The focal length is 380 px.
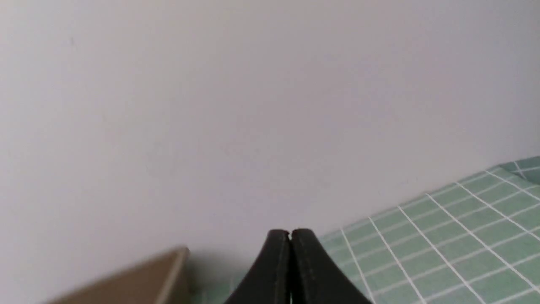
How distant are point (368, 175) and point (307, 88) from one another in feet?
0.522

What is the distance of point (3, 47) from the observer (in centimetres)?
44.3

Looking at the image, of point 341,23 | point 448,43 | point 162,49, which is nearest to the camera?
point 162,49

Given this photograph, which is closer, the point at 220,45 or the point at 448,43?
the point at 220,45

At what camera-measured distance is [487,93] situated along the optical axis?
552 millimetres

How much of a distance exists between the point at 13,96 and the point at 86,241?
0.215 m

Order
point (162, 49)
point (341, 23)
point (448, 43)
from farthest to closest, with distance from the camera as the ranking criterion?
point (448, 43) > point (341, 23) > point (162, 49)

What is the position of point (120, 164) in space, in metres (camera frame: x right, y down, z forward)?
(-0.210, 0.007, 0.512)

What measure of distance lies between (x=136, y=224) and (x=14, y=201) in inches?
6.16

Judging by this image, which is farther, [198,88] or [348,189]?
[348,189]

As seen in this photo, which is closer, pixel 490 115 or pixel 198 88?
pixel 198 88

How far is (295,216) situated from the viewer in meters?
0.574

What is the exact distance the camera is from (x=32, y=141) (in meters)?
0.483

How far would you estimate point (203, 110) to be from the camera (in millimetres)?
506

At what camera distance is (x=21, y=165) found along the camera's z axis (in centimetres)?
49.1

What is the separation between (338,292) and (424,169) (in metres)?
0.538

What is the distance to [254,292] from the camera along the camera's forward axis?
0.262 feet

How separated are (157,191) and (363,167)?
0.981ft

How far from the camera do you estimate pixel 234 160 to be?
54.5 cm

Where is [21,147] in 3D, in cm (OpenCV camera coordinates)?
(-32.3, -1.4, 48.3)

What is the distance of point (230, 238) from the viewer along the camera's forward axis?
0.573m

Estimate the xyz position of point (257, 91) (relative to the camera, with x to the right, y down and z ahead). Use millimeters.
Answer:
(-28, -90, 512)

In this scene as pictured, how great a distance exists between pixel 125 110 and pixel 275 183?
227mm
